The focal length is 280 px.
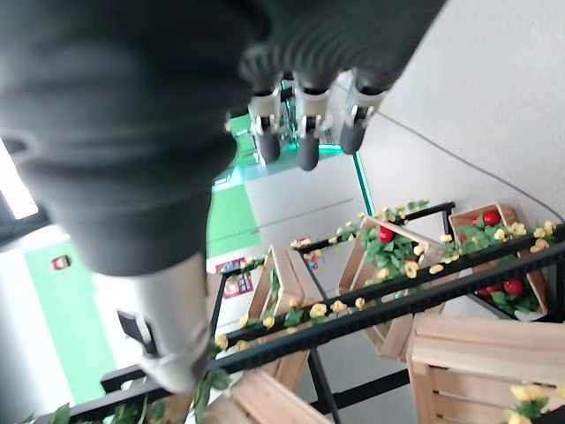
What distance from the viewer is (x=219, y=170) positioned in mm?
78

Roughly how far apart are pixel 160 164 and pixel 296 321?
0.701 m

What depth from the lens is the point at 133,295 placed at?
93mm

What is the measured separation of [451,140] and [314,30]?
1290mm

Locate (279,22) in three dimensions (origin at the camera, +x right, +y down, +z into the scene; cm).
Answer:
(0.3, -5.3, 7.4)

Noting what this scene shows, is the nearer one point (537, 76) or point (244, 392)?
point (244, 392)

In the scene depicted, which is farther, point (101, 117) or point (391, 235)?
point (391, 235)

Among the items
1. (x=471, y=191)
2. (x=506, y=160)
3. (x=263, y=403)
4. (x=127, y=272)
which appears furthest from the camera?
(x=471, y=191)

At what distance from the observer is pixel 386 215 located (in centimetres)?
116.5

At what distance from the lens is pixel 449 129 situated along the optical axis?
1.112 m

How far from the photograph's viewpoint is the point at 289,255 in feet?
3.303

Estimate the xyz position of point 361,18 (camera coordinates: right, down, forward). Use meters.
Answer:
(0.026, -0.057, 0.077)

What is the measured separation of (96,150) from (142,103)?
1.5 cm

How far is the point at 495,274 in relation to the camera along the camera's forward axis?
59.7cm

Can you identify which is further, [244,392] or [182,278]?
[244,392]

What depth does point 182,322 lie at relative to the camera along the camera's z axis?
0.356 feet

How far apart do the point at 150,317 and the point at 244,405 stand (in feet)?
1.782

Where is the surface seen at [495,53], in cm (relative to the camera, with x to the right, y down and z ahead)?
(67.8, -51.5, 82.6)

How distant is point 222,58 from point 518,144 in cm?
109.1

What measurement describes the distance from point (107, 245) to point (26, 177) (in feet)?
0.080

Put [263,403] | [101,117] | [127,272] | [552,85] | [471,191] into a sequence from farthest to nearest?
[471,191] → [552,85] → [263,403] → [127,272] → [101,117]

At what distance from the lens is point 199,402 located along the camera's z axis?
57.9 centimetres

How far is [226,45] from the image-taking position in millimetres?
63
